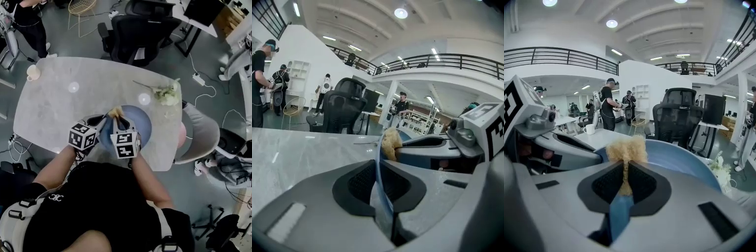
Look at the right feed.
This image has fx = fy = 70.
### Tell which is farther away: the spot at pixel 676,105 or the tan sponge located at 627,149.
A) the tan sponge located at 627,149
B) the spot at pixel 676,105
B

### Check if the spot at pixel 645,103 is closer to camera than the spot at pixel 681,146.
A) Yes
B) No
B

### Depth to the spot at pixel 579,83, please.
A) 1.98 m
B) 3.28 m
B

